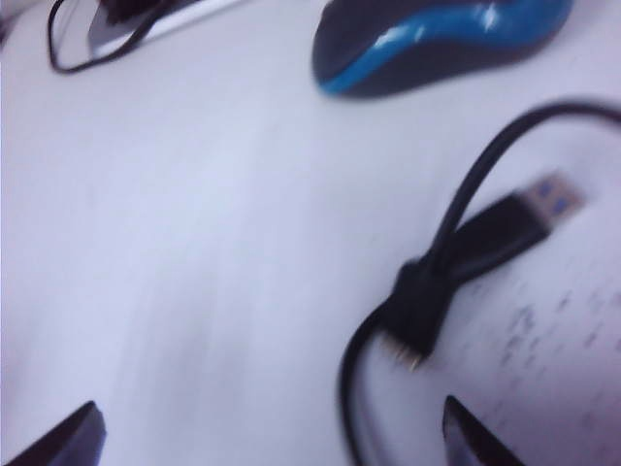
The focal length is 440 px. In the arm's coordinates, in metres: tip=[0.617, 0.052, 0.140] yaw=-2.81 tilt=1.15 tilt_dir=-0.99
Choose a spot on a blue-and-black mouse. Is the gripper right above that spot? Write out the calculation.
Blue-and-black mouse: at (436, 40)
Spot straight below the gripper: (361, 429)
Gap right in the image ≈ 0.043 m
Gap up in the image ≈ 0.113 m
Image right, in the arm's axes = (cos(yaw), sin(yaw)) = (cos(-2.81), sin(-2.81)) = (-0.946, -0.326)
Image up, in the arm's axes = (-sin(yaw), cos(yaw)) = (0.326, -0.946)
Move = gap right × image right + gap up × image up = 0.043 × (-0.946, -0.326) + 0.113 × (0.326, -0.946) = (-0.004, -0.121) m
Goal = tip + move = (0.617, 0.052) + (-0.004, -0.121) = (0.613, -0.069) m
Distance to move = √((-0.004)² + (-0.121)²) = 0.121 m
Lined up (within 0.02 m)? 0.121 ≥ 0.02, so no
